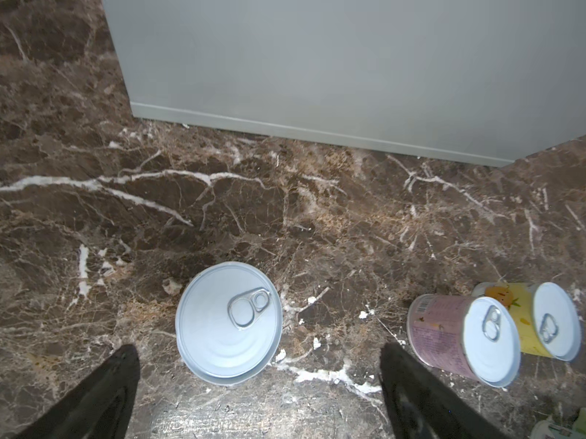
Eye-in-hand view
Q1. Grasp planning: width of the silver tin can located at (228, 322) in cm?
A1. approximately 7.4cm

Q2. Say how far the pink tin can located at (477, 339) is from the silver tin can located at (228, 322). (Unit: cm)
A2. approximately 23.6cm

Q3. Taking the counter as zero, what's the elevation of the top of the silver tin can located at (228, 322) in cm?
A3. approximately 6.1cm

